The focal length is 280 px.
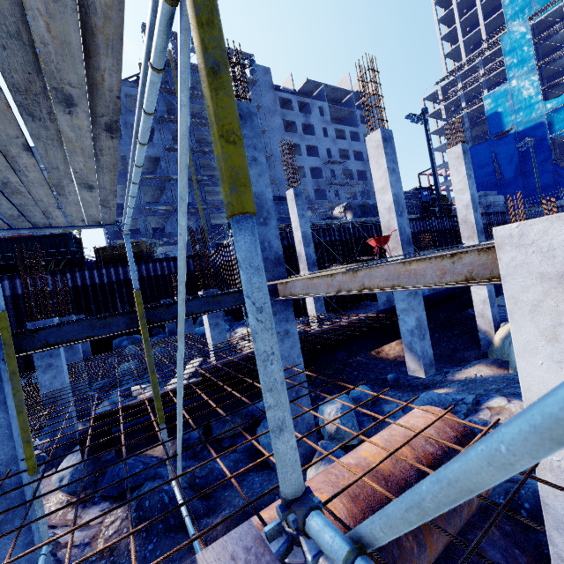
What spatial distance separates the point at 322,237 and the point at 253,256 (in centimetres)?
1919

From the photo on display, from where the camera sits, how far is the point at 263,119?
46.5 metres

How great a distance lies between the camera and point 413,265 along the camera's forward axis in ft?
11.6

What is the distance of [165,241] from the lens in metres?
36.8

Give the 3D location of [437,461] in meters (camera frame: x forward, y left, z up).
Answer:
(3.40, -1.87, -2.16)

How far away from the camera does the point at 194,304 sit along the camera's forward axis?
18.7 feet

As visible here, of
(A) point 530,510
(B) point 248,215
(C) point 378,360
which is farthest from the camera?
(C) point 378,360

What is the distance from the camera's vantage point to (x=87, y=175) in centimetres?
256

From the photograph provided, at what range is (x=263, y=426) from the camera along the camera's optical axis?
7.66 m

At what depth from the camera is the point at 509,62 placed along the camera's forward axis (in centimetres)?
4966

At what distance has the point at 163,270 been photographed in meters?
21.7

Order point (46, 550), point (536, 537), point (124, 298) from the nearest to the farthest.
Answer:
point (46, 550) → point (536, 537) → point (124, 298)

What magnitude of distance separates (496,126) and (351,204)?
51498 mm

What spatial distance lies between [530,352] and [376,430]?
6.09 metres

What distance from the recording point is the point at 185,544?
2.17m

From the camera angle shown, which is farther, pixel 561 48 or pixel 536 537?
pixel 561 48

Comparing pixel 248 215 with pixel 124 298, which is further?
pixel 124 298

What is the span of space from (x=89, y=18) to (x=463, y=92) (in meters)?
78.1

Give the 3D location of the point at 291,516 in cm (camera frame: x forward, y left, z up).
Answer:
(78, -3, -65)

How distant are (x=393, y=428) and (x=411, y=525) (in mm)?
4000

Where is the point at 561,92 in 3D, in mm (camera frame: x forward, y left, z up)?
(48406, -48028, 32599)

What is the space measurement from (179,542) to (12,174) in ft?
21.9
